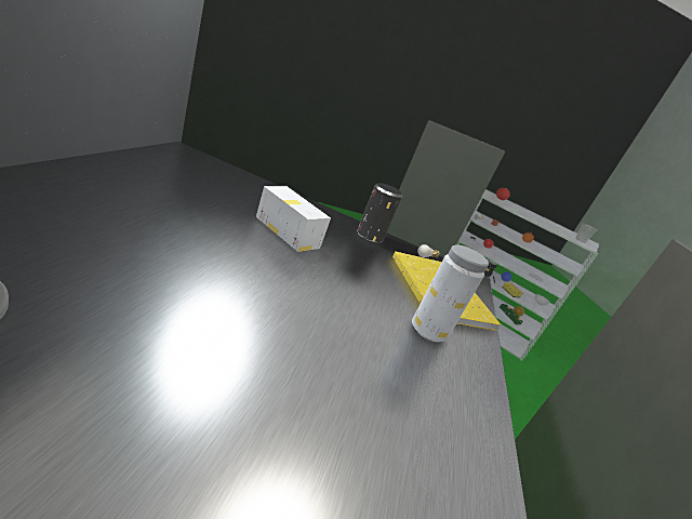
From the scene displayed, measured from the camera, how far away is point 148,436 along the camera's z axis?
0.355 metres

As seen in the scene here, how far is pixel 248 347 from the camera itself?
492 mm

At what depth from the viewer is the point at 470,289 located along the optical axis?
23.51 inches

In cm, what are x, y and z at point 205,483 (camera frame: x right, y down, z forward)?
(-11.7, 18.7, 33.7)

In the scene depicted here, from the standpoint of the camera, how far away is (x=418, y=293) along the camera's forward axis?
2.468ft

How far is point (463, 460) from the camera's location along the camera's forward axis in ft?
1.491

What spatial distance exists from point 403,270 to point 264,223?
0.297 metres

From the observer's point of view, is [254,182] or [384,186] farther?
[254,182]

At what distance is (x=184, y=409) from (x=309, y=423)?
0.126 meters

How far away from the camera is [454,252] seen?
0.593m

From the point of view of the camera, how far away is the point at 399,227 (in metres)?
2.281

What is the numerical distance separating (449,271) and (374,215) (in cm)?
32.6

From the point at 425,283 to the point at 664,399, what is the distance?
44.7cm

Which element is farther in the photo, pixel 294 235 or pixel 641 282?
pixel 641 282

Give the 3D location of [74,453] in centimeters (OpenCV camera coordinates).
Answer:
(-21.7, 15.5, 32.3)

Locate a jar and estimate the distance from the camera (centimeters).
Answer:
(449,293), 60.1 centimeters

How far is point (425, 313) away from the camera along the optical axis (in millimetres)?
632

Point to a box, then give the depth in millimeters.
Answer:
[292, 217], 750 millimeters

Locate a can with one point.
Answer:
(378, 213)

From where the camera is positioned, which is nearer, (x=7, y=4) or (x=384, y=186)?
(x=7, y=4)
